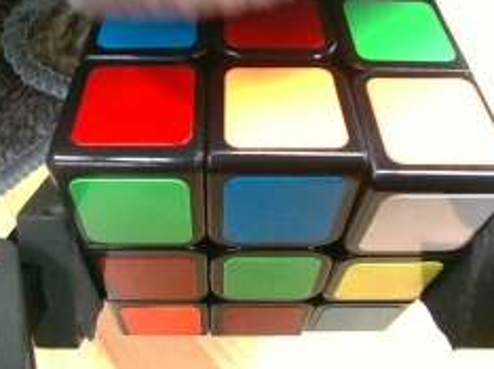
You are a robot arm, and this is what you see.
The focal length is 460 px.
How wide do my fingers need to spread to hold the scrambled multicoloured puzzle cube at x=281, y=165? 58 millimetres
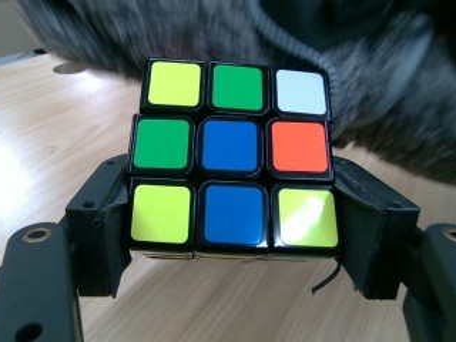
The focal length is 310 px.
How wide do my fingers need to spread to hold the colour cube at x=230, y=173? 57 millimetres
